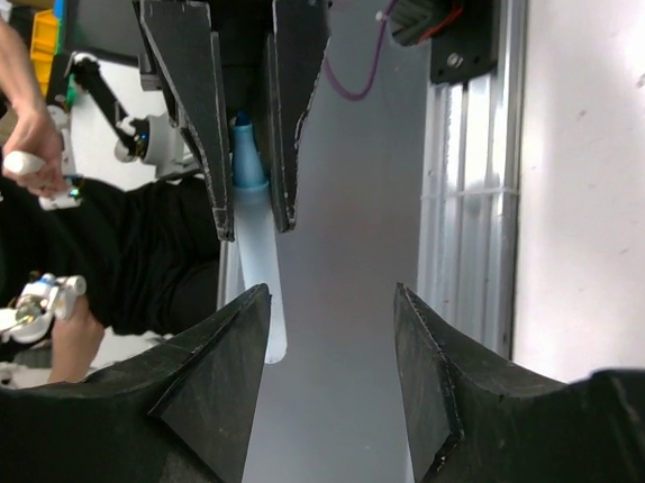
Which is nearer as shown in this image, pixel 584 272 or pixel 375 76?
pixel 584 272

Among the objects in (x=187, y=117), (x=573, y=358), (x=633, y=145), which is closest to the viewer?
(x=187, y=117)

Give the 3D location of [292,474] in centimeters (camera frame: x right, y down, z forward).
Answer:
(-4.0, 31.5, 59.5)

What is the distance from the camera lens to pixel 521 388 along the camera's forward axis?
66 millimetres

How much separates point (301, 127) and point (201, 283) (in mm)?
879

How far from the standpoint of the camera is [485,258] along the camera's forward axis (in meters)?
0.37

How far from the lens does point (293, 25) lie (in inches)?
5.93

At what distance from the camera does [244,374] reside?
4.60 inches

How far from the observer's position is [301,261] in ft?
2.01

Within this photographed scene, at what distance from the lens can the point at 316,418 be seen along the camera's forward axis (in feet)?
1.83

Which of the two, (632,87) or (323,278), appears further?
(323,278)

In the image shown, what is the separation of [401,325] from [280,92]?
0.09 m

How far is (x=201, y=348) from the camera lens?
93 mm

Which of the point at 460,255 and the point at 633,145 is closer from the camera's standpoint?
the point at 633,145

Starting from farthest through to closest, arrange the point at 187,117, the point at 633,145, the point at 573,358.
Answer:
the point at 573,358 > the point at 633,145 > the point at 187,117

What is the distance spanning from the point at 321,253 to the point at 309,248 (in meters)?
0.03

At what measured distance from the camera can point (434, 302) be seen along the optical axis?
414 mm

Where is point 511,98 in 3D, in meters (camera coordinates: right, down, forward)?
(0.157, -0.119, 0.357)

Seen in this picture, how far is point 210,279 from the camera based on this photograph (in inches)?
38.41

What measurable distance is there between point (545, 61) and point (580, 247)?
15.1 cm

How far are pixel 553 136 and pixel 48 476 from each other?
36.4 centimetres

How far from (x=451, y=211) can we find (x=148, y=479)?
37.1 cm

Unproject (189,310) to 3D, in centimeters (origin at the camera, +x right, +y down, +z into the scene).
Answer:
(-29.4, 15.3, 99.1)
